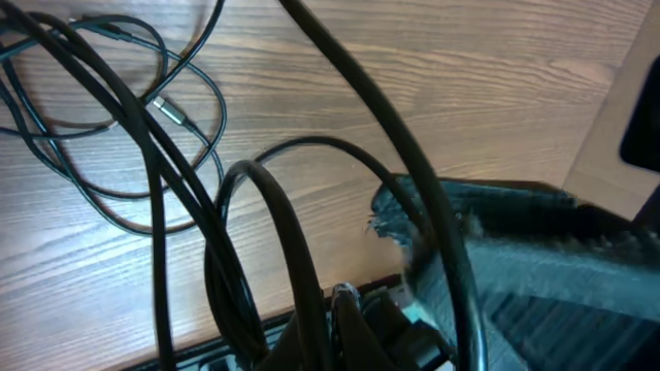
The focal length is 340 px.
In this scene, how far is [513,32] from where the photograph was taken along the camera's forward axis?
1.515 feet

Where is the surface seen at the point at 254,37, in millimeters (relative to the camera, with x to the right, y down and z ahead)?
(-68, -132, 295)

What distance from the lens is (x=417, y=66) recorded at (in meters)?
0.404

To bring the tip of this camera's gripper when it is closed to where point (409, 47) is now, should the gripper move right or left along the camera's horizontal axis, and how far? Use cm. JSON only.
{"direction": "right", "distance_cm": 9.2}

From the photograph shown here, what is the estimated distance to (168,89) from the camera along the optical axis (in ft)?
0.918

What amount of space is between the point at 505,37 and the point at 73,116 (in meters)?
0.509

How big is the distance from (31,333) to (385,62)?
45.0 cm

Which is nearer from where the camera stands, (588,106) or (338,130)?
(338,130)

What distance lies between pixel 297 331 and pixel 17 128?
0.955 feet

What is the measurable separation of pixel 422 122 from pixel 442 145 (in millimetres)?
68

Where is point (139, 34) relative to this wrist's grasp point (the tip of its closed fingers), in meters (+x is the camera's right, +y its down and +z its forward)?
(-0.144, -0.149, 0.157)

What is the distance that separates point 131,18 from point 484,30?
1.321 ft

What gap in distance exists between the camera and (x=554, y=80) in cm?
57.1

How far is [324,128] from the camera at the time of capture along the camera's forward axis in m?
0.377

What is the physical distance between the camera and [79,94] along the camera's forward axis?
25.0 cm

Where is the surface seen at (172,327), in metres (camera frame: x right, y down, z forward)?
(-0.190, 0.169, 0.399)

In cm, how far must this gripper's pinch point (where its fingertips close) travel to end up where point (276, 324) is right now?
42.1

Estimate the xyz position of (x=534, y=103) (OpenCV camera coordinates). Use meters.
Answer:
(0.351, -0.143, 0.573)

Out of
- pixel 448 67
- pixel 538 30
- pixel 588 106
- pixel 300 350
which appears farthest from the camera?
pixel 588 106

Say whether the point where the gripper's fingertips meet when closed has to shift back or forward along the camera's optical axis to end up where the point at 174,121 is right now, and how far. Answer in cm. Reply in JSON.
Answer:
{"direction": "forward", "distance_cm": 19.8}

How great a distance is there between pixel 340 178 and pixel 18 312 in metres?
0.344

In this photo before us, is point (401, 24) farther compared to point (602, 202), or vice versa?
point (602, 202)

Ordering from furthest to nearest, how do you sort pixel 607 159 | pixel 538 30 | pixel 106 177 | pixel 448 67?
pixel 607 159
pixel 538 30
pixel 448 67
pixel 106 177

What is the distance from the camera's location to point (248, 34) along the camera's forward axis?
291 millimetres

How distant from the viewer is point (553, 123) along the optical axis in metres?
0.636

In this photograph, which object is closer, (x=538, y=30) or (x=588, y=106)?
(x=538, y=30)

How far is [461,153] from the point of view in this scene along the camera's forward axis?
0.531 meters
